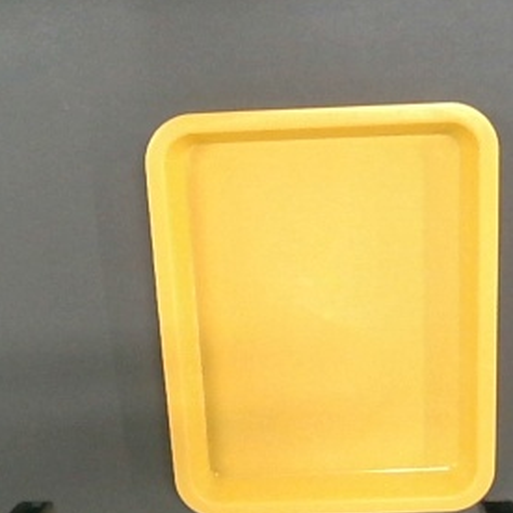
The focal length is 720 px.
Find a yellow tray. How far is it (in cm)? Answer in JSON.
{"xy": [326, 238], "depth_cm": 57.4}
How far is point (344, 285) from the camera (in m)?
0.58
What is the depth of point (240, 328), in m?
0.59
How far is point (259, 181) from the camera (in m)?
0.57
